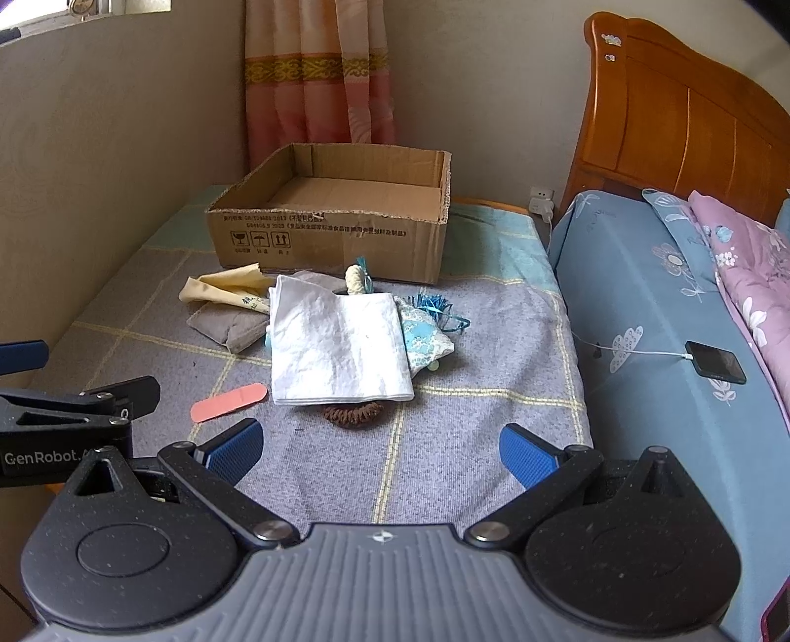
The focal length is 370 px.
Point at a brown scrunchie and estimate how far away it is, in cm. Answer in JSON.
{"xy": [349, 415], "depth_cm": 25.7}
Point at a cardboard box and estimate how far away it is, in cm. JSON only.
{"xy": [295, 215], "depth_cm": 33.4}
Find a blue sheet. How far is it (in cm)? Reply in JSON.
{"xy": [621, 270], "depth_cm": 69.4}
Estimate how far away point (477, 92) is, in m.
0.936
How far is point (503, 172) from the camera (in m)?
1.122
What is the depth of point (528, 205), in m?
1.194
